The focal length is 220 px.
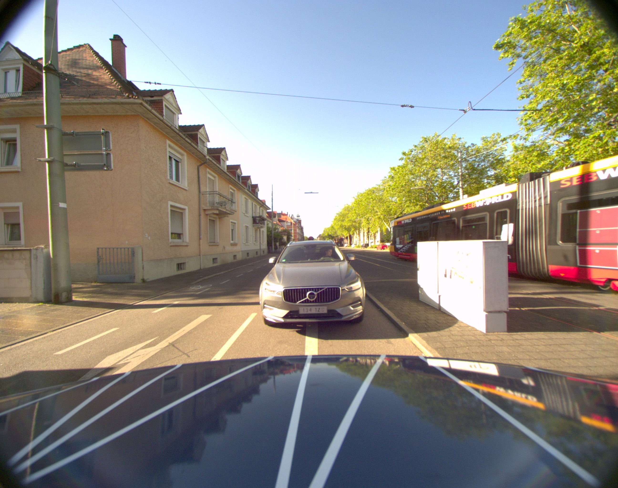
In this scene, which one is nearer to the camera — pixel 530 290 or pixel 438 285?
pixel 438 285

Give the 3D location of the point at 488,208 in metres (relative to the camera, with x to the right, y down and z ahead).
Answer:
(6.76, -1.45, 8.22)

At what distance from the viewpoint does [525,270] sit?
268 inches

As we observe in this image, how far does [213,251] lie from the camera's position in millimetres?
15970

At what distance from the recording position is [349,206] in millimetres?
75005

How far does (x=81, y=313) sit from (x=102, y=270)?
448 cm

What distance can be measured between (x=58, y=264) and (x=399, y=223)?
17.4 m

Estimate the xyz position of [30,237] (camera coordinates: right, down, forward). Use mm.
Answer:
(-11959, -362, 9267)

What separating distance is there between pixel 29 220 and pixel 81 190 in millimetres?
2596

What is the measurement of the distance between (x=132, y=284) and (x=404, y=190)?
27.5 metres

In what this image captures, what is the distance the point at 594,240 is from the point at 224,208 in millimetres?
19018

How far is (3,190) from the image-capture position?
923 centimetres

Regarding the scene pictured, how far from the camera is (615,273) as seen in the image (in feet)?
16.0

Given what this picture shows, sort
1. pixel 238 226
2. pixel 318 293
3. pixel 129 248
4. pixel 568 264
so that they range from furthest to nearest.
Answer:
1. pixel 238 226
2. pixel 129 248
3. pixel 568 264
4. pixel 318 293

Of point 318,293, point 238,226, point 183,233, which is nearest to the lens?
point 318,293

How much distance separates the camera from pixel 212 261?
15679 millimetres

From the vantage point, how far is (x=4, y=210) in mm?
9262

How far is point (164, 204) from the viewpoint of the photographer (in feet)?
35.4

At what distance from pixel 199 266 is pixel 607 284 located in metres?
16.5

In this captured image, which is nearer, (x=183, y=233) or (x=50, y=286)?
(x=50, y=286)

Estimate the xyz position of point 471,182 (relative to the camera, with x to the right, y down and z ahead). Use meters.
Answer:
(21.49, -8.47, 28.89)

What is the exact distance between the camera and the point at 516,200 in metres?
7.10

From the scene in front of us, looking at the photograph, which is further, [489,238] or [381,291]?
[489,238]
